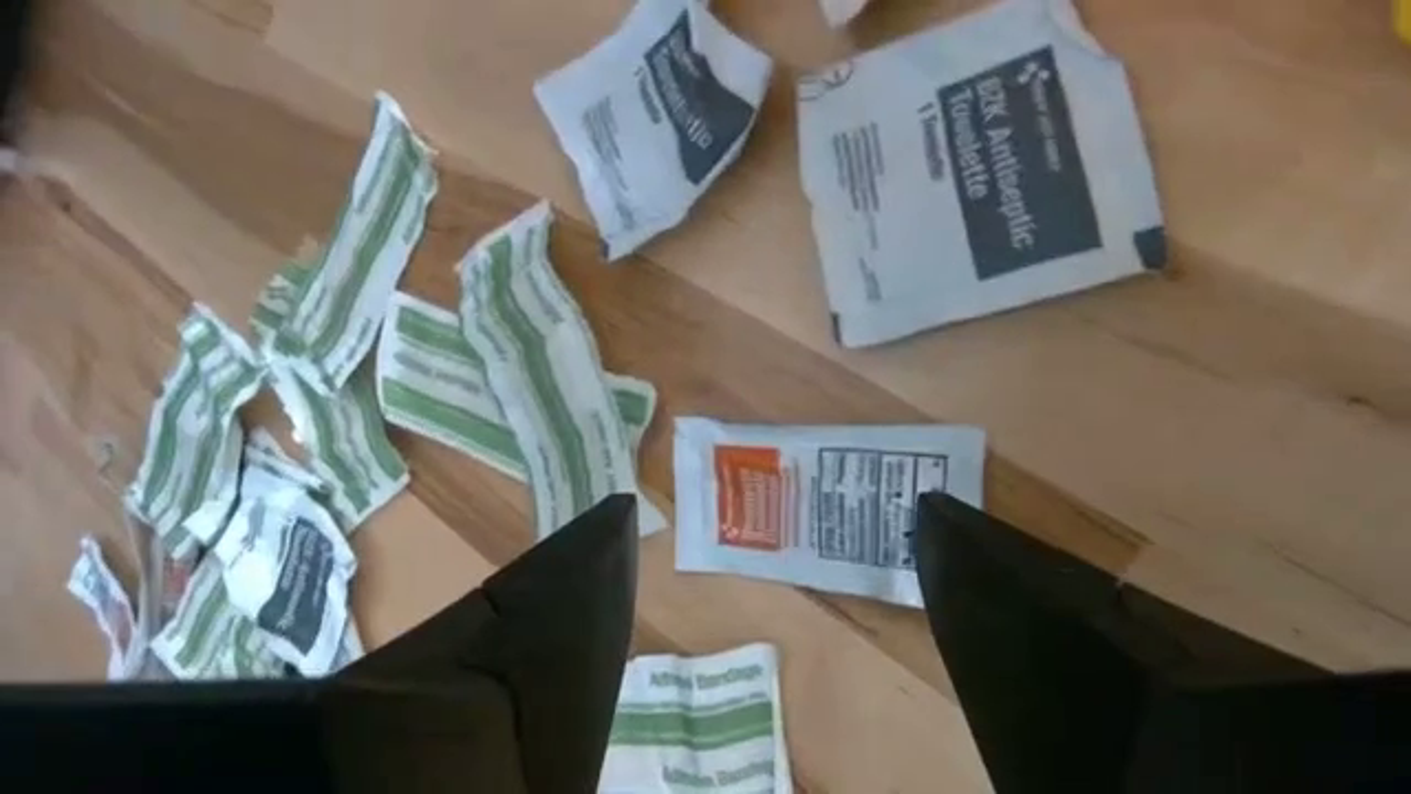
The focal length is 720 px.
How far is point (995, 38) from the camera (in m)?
0.12
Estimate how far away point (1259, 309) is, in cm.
10.9
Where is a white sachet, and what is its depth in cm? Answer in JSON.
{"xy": [796, 495], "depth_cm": 14.2}
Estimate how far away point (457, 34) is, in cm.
18.6
